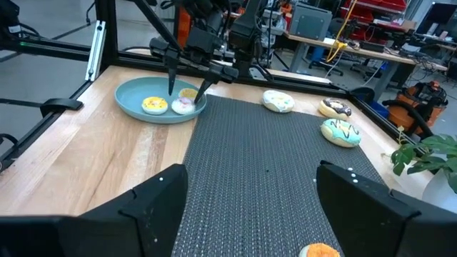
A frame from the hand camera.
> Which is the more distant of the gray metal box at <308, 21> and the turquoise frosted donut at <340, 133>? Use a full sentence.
Of the gray metal box at <308, 21> and the turquoise frosted donut at <340, 133>, the one sitting further away is the gray metal box.
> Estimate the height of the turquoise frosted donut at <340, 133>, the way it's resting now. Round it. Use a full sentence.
The turquoise frosted donut at <340, 133> rises 3 cm from the tabletop.
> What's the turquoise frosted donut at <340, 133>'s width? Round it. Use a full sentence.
The real width of the turquoise frosted donut at <340, 133> is roughly 8 cm.
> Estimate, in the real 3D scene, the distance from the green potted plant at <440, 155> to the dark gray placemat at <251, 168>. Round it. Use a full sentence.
Going straight from the green potted plant at <440, 155> to the dark gray placemat at <251, 168> covers 31 cm.
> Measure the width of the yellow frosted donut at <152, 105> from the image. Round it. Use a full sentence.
The width across the yellow frosted donut at <152, 105> works out to 5 cm.
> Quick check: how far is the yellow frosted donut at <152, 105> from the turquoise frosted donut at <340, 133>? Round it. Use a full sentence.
The estimated distance from the turquoise frosted donut at <340, 133> to the yellow frosted donut at <152, 105> is 38 cm.
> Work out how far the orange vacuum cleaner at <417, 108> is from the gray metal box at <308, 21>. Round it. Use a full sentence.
The vector from the orange vacuum cleaner at <417, 108> to the gray metal box at <308, 21> has a length of 149 cm.
